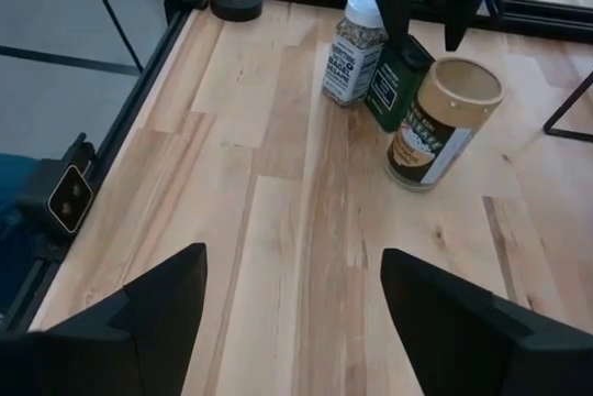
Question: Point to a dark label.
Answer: (x=442, y=121)

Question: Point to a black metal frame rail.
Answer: (x=119, y=143)

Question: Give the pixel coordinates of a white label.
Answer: (x=351, y=64)

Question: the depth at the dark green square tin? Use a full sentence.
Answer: The dark green square tin lies at roughly 36.2 cm from the camera.

